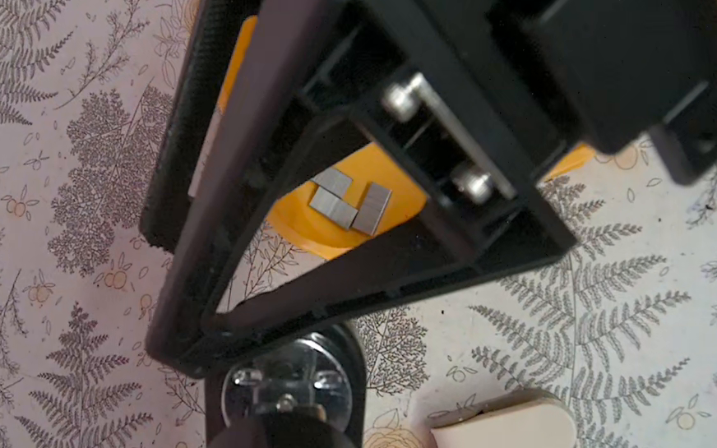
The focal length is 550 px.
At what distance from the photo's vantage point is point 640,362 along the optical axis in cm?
29.6

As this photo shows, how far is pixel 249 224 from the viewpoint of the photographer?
0.093m

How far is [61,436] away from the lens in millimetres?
333

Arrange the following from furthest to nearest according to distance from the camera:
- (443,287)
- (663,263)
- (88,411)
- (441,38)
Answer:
1. (88,411)
2. (663,263)
3. (443,287)
4. (441,38)

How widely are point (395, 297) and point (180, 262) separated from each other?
0.042 m

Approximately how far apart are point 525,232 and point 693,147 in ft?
0.086

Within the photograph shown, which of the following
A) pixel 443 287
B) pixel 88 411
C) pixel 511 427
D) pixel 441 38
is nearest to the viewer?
pixel 441 38

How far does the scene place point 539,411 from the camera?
0.859 ft

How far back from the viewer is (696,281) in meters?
0.299

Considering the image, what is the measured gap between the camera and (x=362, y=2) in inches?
2.74

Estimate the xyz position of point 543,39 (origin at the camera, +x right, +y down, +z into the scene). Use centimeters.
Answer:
(2.2, -2.1, 7.4)

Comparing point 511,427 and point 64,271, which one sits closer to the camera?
point 511,427

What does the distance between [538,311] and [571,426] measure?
63mm

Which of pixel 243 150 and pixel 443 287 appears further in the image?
pixel 443 287

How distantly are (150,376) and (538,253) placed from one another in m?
0.293

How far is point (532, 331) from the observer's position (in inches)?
12.02

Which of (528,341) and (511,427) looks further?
(528,341)

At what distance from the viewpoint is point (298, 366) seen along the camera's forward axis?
11.4 centimetres

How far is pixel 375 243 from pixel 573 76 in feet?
0.166

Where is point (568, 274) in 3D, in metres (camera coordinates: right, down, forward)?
(0.107, 0.026, 0.307)

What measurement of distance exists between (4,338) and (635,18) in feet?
1.325

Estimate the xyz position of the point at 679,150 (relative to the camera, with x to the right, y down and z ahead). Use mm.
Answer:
(47, -10, 91)

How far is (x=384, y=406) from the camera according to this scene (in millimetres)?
309
